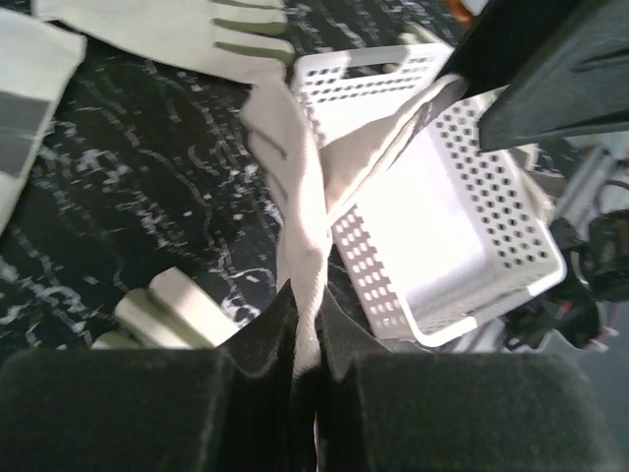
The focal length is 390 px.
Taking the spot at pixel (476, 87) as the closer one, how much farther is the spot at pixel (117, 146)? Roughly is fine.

198 mm

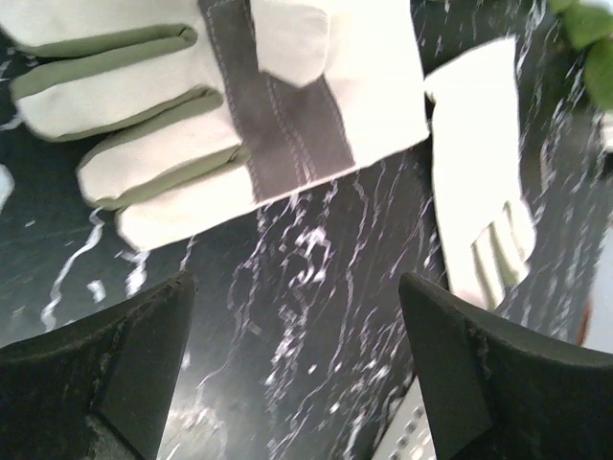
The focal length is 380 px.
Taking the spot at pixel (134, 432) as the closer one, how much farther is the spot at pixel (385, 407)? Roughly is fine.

251 mm

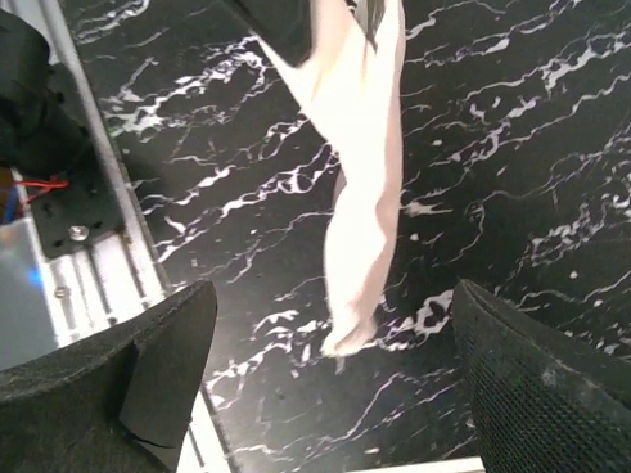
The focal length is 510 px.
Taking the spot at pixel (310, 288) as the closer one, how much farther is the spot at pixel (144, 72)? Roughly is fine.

97 mm

